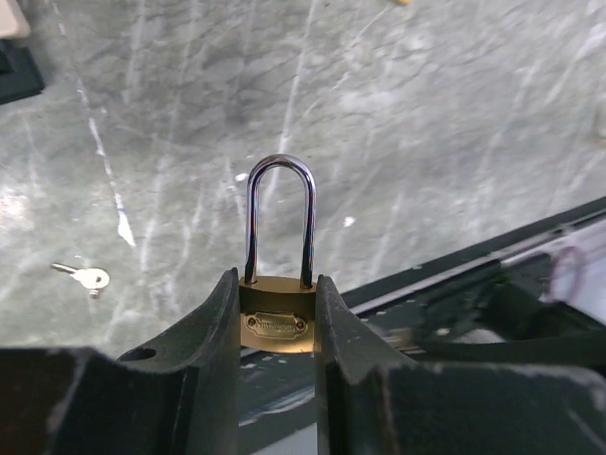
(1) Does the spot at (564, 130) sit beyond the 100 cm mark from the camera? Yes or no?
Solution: No
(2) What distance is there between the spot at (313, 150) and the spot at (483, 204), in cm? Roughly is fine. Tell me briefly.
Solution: The estimated distance from the spot at (483, 204) to the spot at (313, 150) is 21 cm.
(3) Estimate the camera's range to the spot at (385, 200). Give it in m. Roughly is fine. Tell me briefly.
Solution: Measured from the camera, the spot at (385, 200) is 0.35 m away.
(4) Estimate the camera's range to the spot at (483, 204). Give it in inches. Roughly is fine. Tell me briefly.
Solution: The distance from the camera to the spot at (483, 204) is 16 in.
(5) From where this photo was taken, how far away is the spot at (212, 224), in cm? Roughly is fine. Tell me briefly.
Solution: The spot at (212, 224) is at a depth of 29 cm.
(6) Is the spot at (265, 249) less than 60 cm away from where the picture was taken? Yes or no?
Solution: Yes
